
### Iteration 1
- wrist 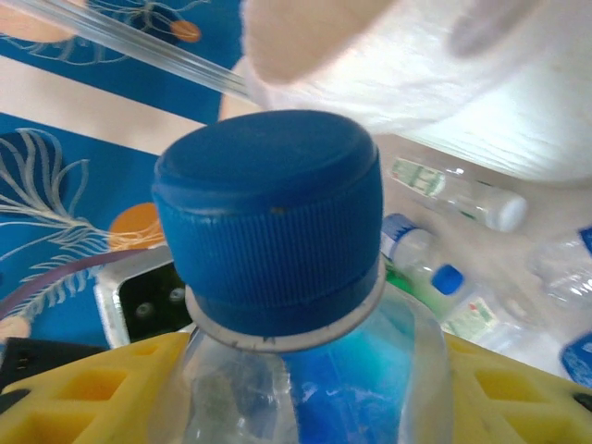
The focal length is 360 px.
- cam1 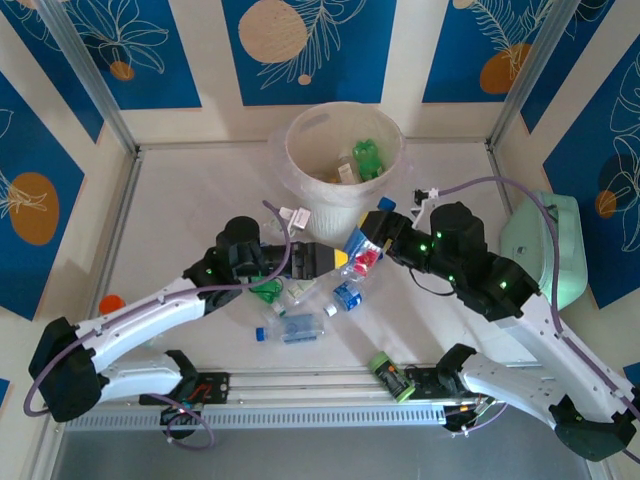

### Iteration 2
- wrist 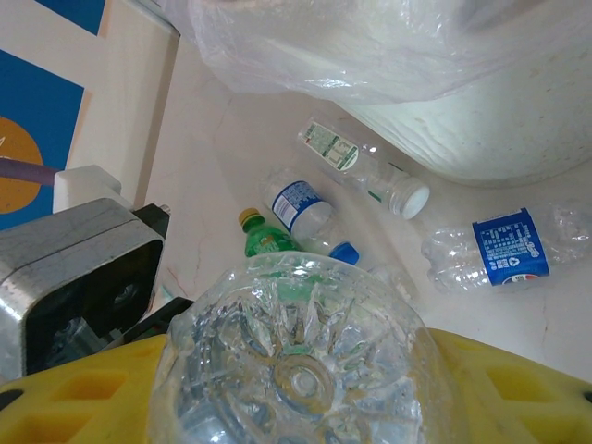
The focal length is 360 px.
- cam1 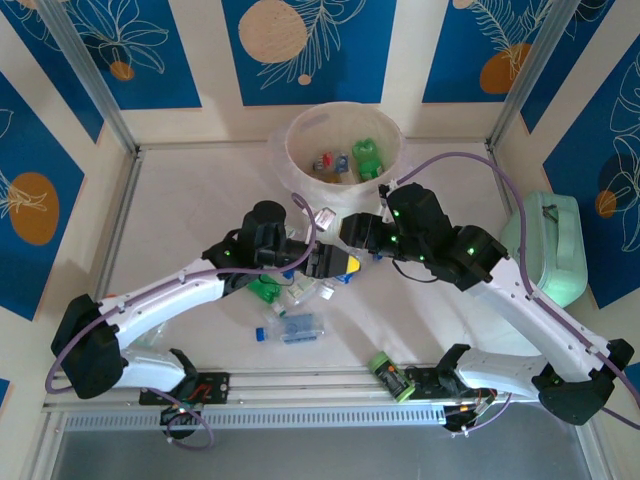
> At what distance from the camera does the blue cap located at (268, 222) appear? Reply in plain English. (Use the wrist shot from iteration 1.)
Along the camera's viewing axis, the blue cap located at (268, 222) is 54 mm out.
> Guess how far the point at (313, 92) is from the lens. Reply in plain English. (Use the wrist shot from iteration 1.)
The point at (313, 92) appears at a camera distance of 186 mm.
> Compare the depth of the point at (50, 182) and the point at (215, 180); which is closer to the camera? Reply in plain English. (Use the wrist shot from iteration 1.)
Of the point at (50, 182) and the point at (215, 180), the lower depth value goes to the point at (215, 180).
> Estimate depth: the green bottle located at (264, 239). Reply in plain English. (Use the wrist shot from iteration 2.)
The z-distance from the camera to the green bottle located at (264, 239) is 431 mm.
